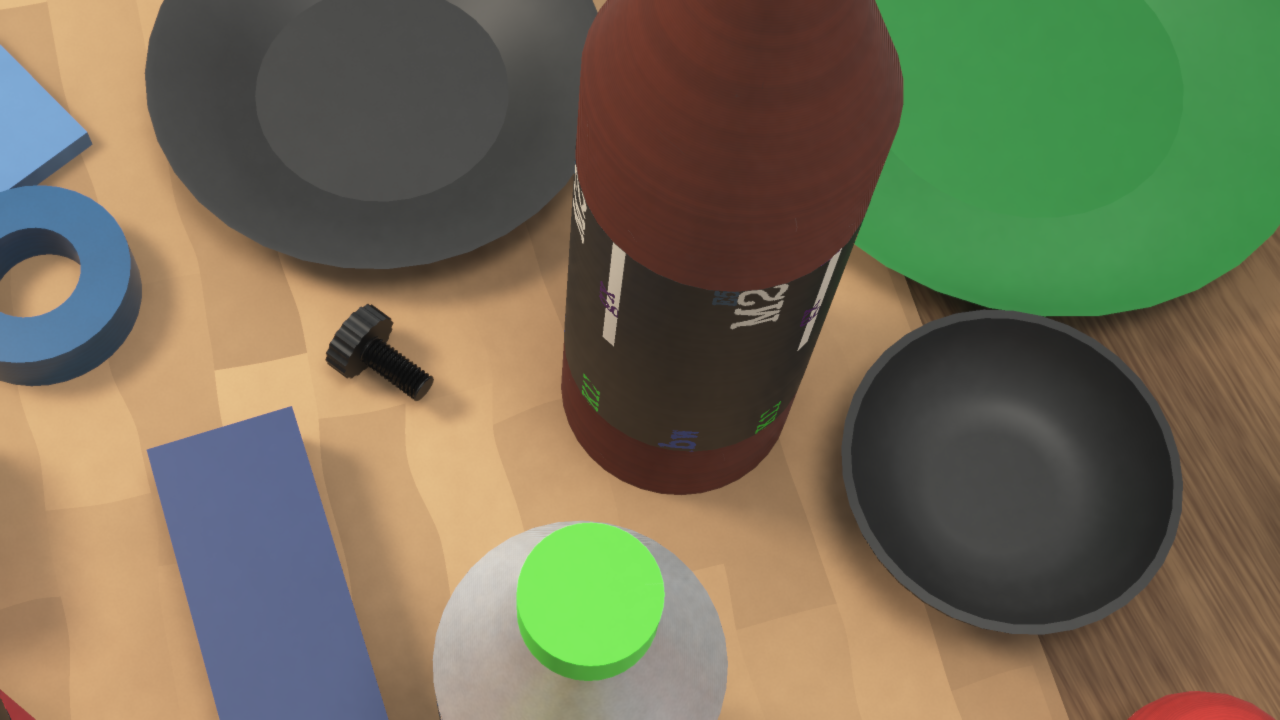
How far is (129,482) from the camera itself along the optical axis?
1.812ft

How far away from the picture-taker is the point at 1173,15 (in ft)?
2.114

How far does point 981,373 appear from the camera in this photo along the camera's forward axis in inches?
22.65

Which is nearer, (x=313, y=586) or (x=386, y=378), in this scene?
(x=313, y=586)

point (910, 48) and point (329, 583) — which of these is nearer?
point (329, 583)

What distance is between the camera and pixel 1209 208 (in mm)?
604

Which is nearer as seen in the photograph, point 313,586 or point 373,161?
point 313,586

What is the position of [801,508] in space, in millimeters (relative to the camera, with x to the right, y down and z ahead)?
(52, 48, 563)

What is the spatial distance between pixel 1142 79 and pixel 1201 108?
23mm

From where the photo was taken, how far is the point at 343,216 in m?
0.585

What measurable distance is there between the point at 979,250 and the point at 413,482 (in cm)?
20.5

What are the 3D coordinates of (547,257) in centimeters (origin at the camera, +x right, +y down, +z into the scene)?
(-3.1, -3.5, 59.4)

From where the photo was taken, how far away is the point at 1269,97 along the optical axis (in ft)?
2.042

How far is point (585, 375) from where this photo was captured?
0.516m

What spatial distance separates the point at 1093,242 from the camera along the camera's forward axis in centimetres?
59.9

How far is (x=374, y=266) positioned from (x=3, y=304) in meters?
0.124

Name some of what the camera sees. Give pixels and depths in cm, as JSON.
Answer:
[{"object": "bottle", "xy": [580, 632], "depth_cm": 35.1}, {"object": "plate", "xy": [369, 119], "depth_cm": 60.6}]

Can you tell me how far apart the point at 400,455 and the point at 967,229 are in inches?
8.16
